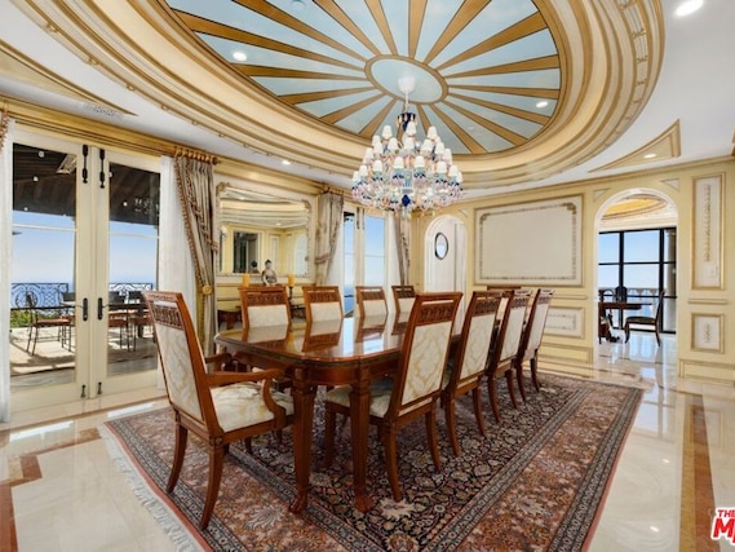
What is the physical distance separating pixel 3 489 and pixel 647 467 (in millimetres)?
3724

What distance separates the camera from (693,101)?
9.80ft

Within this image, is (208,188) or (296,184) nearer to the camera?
(208,188)

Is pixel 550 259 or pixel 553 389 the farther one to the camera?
pixel 550 259

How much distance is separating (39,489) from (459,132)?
183 inches

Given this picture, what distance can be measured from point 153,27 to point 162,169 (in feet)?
5.26

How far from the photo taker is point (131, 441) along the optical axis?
8.20 ft

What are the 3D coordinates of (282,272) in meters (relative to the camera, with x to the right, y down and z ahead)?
(-1.21, -0.05, 5.05)

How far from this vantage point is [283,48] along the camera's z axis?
8.57 ft

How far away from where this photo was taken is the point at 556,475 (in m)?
2.15

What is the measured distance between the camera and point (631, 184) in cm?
498

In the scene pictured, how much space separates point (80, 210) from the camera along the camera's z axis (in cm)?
329

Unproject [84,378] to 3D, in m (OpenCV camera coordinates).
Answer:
(-2.66, 0.96, 3.34)

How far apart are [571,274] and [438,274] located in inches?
124

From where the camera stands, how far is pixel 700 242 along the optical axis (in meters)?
4.43

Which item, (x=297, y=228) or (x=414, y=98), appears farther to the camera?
(x=297, y=228)

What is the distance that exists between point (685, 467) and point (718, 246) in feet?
11.0

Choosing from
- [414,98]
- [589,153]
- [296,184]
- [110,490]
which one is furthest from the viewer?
[296,184]

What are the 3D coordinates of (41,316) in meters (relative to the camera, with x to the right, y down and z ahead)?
(-2.90, 0.36, 3.15)

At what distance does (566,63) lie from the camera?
108 inches

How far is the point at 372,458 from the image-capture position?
2290 mm

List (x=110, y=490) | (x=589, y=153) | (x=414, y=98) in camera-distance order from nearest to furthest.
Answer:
(x=110, y=490) < (x=414, y=98) < (x=589, y=153)

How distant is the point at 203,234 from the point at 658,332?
7.73 m
